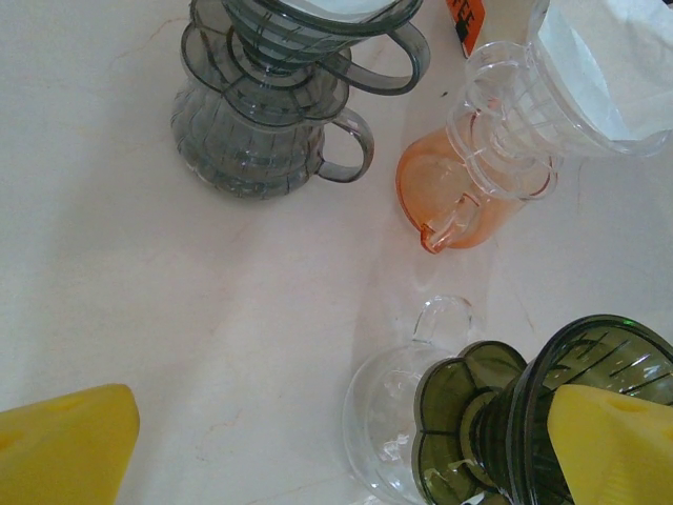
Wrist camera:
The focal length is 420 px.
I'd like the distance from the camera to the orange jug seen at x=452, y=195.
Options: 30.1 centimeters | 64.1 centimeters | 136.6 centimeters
30.1 centimeters
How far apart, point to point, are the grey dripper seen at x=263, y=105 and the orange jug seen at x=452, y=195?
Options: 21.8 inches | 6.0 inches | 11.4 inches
6.0 inches
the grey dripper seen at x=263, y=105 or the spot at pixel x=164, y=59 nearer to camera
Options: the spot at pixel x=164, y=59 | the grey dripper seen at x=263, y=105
the grey dripper seen at x=263, y=105
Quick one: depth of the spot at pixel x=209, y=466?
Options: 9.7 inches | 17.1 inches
9.7 inches
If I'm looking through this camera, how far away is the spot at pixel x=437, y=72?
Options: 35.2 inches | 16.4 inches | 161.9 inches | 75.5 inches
16.4 inches
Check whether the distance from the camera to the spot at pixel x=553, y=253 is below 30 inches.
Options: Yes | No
Yes
